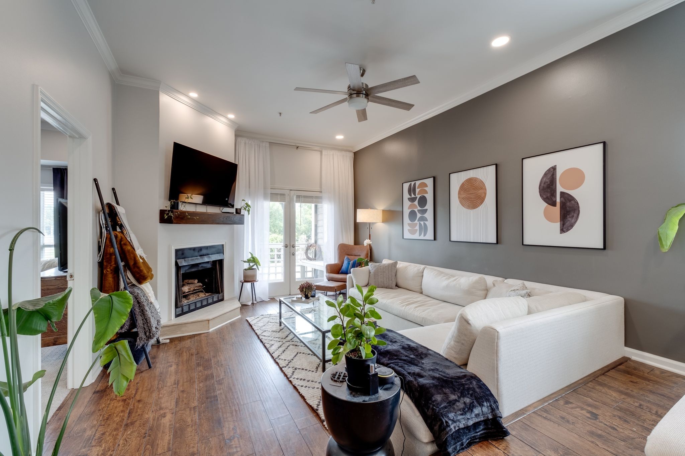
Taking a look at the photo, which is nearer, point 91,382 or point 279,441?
point 279,441

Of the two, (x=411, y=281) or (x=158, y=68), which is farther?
(x=411, y=281)

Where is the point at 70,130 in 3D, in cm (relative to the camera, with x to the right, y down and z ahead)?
(-202, -72, 223)

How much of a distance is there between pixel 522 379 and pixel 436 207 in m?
2.76

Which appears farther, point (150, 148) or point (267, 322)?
point (267, 322)

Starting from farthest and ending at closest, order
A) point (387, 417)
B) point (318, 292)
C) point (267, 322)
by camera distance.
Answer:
point (318, 292) > point (267, 322) > point (387, 417)

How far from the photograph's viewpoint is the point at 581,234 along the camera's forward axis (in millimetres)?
2750

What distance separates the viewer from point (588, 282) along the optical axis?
2.71 metres

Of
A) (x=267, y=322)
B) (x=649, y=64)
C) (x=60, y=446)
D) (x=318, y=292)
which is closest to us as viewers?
(x=60, y=446)

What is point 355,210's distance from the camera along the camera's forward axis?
20.6ft

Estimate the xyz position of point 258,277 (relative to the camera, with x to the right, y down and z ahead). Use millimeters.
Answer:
(-1466, 872, 5258)

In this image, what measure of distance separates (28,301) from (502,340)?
2.14 metres

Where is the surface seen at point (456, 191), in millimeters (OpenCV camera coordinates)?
(1499, -483, 3943)

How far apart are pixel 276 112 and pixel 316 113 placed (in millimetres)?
1079

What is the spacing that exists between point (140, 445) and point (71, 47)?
8.77ft

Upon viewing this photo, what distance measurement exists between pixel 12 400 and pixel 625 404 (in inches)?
125

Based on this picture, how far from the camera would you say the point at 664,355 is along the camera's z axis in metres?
2.35

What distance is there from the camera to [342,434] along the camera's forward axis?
1266 mm

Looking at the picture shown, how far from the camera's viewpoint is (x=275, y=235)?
553 cm

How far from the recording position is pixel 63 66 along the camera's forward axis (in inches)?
77.9

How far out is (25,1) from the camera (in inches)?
59.4

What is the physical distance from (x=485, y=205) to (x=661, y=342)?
1871 mm

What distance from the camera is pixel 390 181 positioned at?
5.22 m
